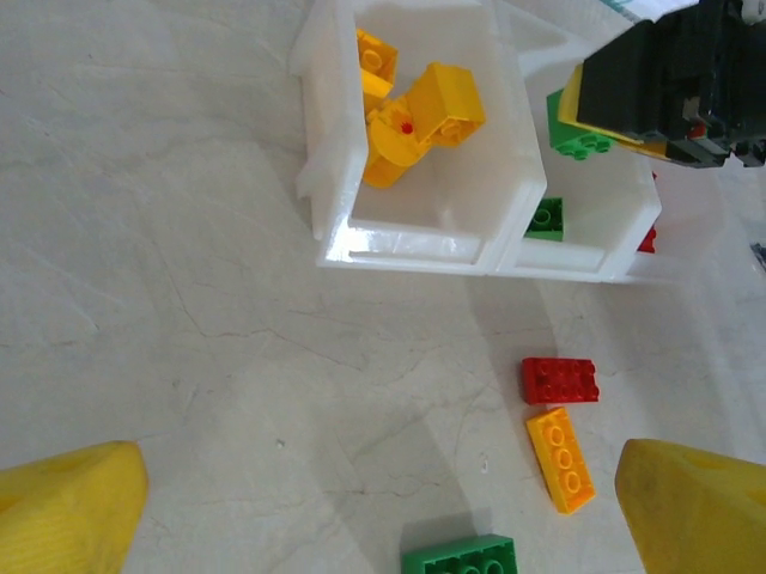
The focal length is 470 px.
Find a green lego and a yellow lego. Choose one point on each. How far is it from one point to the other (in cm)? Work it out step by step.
Green lego: at (485, 555), depth ≈ 26.2 cm
Yellow lego: at (554, 441), depth ≈ 32.4 cm
Difference across the image ≈ 7.6 cm
Depth difference = 32.4 - 26.2 = 6.2 cm
Distance = √(difference across the image² + depth difference²) = √(7.6² + 6.2²) = 9.8 cm
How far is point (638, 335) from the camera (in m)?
0.42
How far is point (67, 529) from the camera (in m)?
0.07
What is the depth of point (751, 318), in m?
0.53
